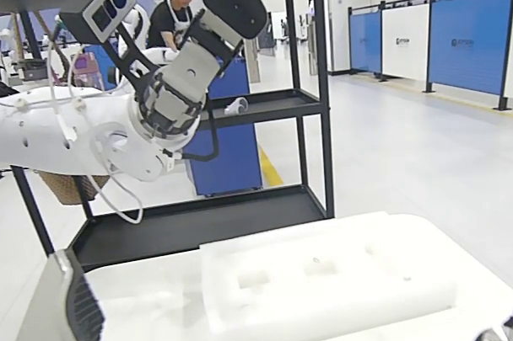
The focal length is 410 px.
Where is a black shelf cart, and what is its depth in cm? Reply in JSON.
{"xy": [170, 228], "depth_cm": 110.3}
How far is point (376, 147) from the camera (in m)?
2.958
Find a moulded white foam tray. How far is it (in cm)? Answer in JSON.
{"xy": [320, 280], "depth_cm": 50.9}
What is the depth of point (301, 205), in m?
1.186
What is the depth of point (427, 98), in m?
4.455
